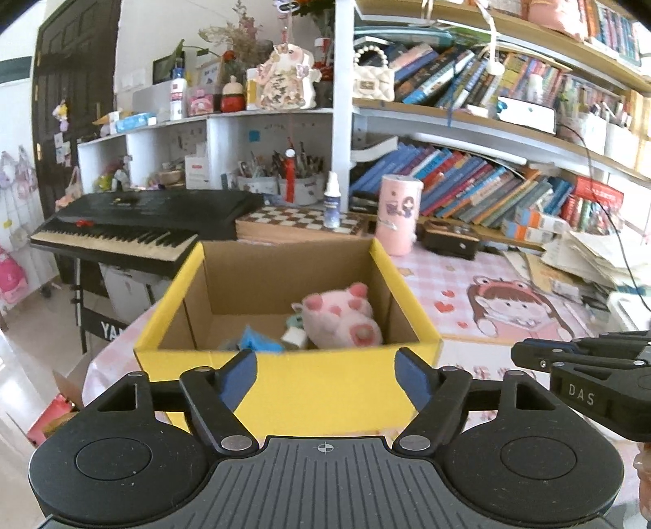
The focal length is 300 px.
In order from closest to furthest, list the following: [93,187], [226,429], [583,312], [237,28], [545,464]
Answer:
[545,464] → [226,429] → [583,312] → [237,28] → [93,187]

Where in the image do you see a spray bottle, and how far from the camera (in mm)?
(332, 200), 599 mm

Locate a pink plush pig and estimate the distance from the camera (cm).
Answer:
[339,315], 33.1 cm

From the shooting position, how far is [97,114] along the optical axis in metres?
1.06

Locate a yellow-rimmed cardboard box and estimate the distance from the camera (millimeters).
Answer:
(284, 390), 219 millimeters

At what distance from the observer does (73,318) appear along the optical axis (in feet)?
4.72

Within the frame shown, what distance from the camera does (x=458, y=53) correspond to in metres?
0.52

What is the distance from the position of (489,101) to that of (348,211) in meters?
0.47

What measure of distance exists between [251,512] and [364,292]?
328 millimetres

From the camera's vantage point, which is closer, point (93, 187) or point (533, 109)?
point (533, 109)

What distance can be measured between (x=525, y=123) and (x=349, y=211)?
0.51 meters

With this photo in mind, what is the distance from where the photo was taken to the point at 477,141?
72.1 cm

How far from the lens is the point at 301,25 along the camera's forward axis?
0.67 metres

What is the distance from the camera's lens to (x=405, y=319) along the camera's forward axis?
11.05 inches

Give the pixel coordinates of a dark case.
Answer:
[449, 240]

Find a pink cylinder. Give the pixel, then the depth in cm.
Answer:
[396, 214], 58.7 cm

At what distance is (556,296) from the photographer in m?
0.50

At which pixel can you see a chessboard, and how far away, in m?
(296,219), 0.669 m

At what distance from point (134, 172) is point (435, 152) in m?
1.03

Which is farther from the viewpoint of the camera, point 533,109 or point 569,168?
point 569,168

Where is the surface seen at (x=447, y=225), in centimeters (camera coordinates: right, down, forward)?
(27.3, -12.5, 64.6)

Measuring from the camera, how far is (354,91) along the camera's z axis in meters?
0.61

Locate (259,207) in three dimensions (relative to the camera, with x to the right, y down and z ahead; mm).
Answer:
(-182, -195, 785)
